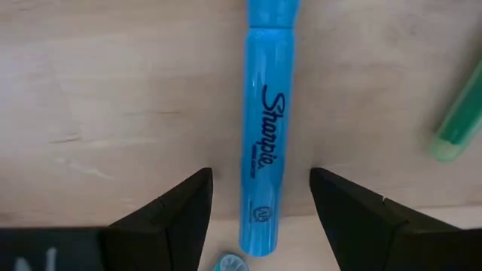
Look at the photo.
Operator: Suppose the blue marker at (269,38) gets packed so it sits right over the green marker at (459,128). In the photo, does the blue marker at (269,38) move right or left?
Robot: Right.
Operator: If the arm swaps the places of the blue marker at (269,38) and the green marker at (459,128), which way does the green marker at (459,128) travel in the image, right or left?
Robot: Left.
